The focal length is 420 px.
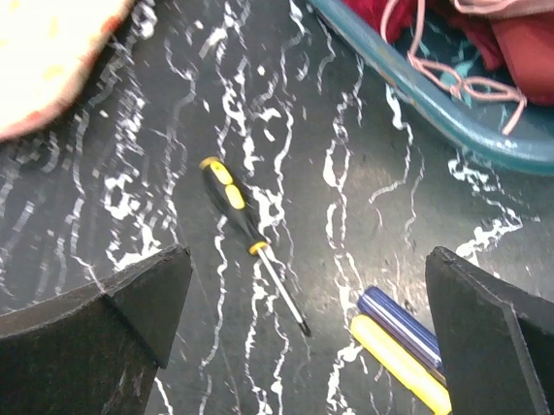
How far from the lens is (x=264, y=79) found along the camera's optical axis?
15.14 inches

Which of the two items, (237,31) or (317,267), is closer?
(317,267)

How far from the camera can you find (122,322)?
0.104 meters

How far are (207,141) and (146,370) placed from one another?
282 mm

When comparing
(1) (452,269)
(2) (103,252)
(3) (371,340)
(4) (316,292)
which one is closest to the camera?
(1) (452,269)

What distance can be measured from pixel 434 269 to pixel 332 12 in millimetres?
219

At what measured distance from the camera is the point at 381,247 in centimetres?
31.0

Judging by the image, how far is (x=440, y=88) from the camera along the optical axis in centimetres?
33.5

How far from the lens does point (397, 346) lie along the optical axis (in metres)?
0.274

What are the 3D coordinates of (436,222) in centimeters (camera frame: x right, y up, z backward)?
(12.0, -1.1, -30.5)

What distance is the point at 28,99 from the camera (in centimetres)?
38.6

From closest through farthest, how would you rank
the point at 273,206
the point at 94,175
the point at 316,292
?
the point at 316,292 → the point at 273,206 → the point at 94,175

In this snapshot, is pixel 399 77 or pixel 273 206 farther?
pixel 273 206

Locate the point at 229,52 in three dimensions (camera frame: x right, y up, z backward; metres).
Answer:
(-0.044, 0.146, -0.404)

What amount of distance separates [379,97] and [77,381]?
0.319 meters

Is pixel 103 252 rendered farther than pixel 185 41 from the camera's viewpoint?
No

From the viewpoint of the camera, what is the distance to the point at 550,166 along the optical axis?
21.9cm

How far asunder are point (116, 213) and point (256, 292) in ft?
0.476

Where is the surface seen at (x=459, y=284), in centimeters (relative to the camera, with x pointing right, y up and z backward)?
(4.8, -2.0, -10.6)

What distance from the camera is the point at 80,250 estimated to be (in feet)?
1.232

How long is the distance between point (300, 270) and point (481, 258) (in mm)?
134

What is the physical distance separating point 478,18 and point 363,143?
134 millimetres

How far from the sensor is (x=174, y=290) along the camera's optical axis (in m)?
0.140
